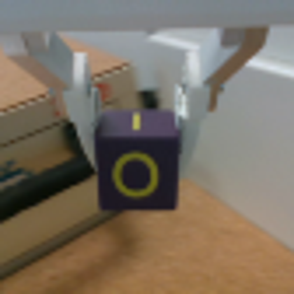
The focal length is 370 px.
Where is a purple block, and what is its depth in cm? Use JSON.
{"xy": [141, 166], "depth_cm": 17.5}
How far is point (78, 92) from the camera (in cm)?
15.0
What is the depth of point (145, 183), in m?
0.181
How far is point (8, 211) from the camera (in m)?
0.343
